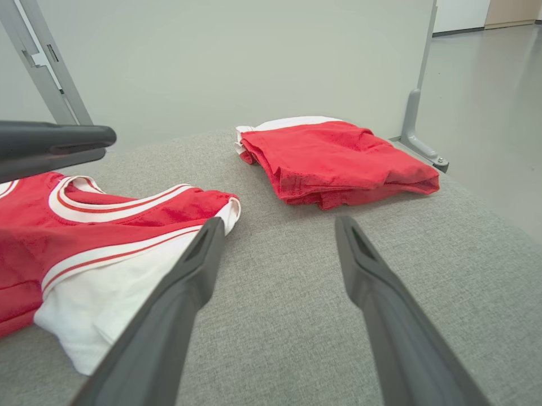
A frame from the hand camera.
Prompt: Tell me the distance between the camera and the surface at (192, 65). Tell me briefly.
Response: Its depth is about 68.3 centimetres.

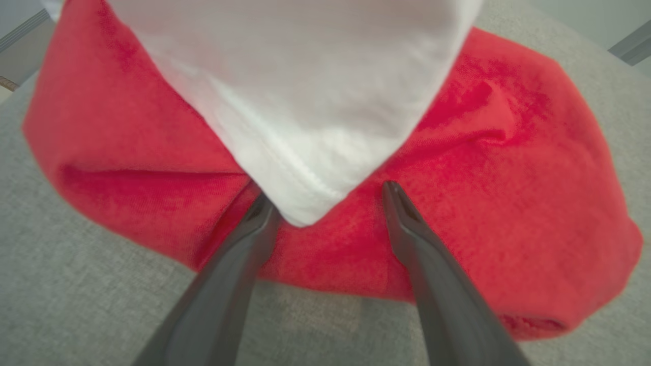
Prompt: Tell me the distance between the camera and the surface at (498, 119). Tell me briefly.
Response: Its depth is about 10.2 centimetres.

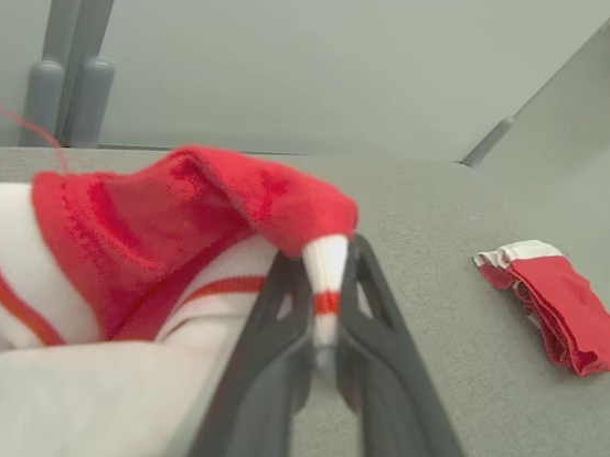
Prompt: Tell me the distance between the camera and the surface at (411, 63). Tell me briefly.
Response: Its depth is about 97.6 centimetres.

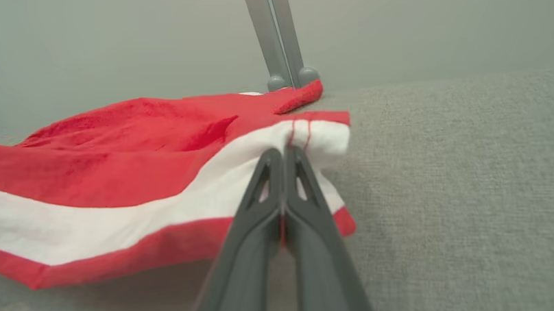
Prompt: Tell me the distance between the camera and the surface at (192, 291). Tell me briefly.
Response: Its depth is about 18.9 centimetres.

